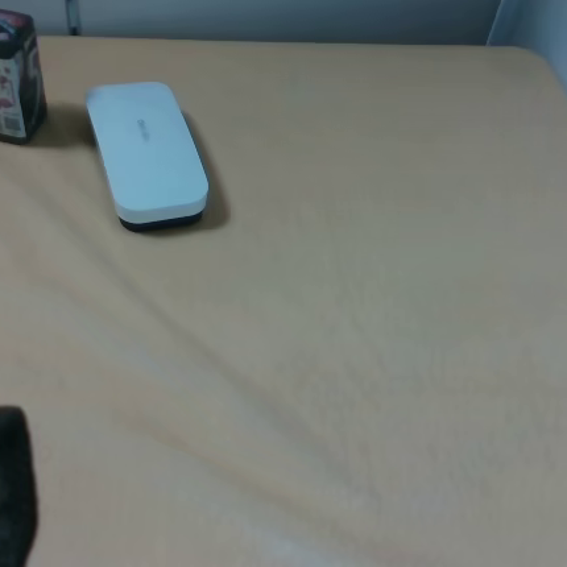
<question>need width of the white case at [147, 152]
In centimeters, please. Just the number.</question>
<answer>6.3</answer>
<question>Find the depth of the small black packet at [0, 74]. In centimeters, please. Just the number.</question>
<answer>51.9</answer>
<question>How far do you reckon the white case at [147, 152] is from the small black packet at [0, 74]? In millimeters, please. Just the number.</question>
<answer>103</answer>
